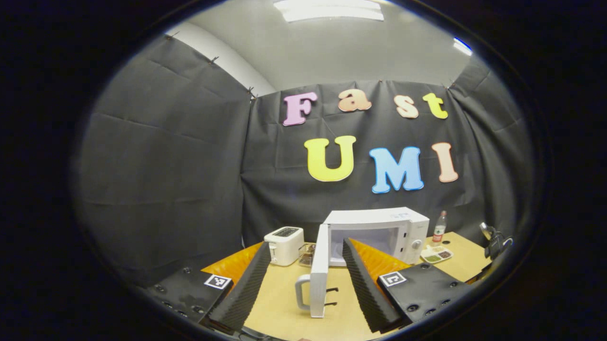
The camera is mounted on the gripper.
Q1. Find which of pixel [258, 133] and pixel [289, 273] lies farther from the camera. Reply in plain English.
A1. Out of pixel [258, 133] and pixel [289, 273], the one further from the camera is pixel [258, 133].

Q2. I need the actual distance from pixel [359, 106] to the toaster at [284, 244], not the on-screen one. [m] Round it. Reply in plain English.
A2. The 3D distance between pixel [359, 106] and the toaster at [284, 244] comes to 1.15 m.

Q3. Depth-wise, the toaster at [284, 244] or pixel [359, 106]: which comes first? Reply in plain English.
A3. In the depth comparison of the toaster at [284, 244] and pixel [359, 106], the closer one is the toaster at [284, 244].

